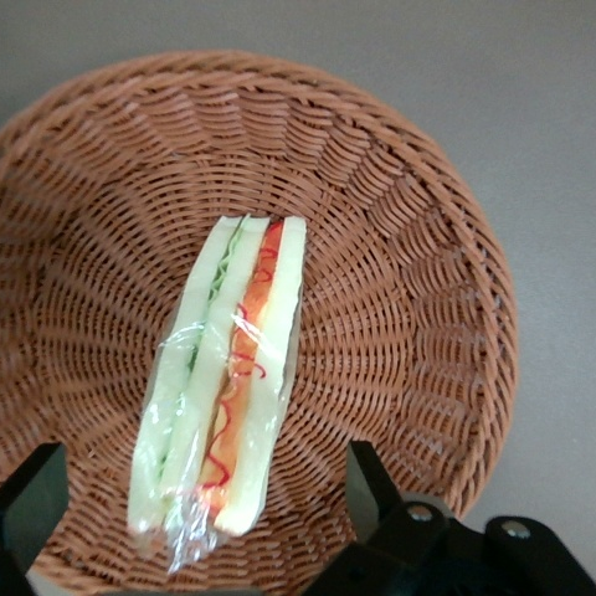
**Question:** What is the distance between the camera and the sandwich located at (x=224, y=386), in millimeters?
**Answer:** 184 mm

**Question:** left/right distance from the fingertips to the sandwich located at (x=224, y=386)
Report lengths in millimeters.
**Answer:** left 5 mm

